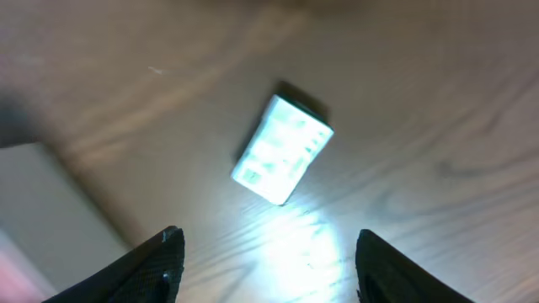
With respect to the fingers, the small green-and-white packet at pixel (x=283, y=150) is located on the right.
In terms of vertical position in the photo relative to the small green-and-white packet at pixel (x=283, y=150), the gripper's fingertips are further down.
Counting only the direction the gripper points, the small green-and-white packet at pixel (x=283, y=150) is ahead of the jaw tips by 0.150 m.
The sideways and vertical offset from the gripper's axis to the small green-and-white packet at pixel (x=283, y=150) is 0.014 m to the right and 0.030 m down.
